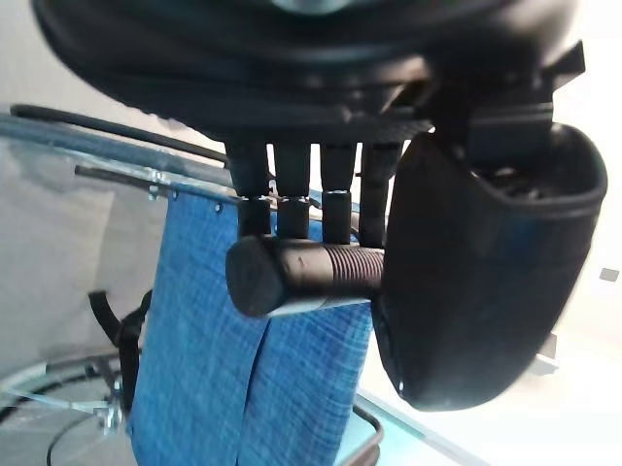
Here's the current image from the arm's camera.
[INFO] camera-to-spot at 549,191 distance (centimeters): 5.0
[INFO] range to the spot at 421,374 (centimeters): 7.4
[INFO] camera range to the spot at 79,122 (centimeters): 56.3
[INFO] farther item, the spot at 327,352 vs the spot at 399,106: spot at 327,352
